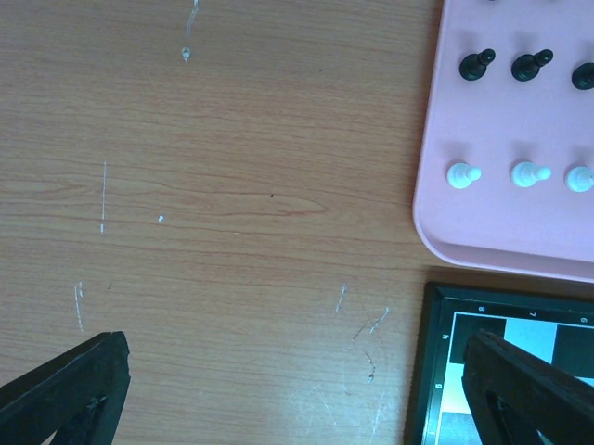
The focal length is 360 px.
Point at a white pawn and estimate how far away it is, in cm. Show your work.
Location: (462, 175)
Endpoints: (464, 163), (464, 187)
Span in pixels = 187 - 163 = 24 px
Physical span ≈ 1.5 cm
Depth = focal length · physical span / span in pixels = 360 · 1.5 / 24 = 22.5 cm
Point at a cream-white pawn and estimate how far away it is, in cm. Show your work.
Location: (580, 176)
Endpoints: (579, 166), (579, 192)
Span in pixels = 192 - 166 = 26 px
Physical span ≈ 1.6 cm
Depth = focal length · physical span / span in pixels = 360 · 1.6 / 26 = 22.2 cm
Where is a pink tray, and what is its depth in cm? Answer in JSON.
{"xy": [492, 122], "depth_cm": 22.6}
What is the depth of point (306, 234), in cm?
23.6
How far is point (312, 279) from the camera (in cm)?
23.8
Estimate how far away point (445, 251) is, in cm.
22.5
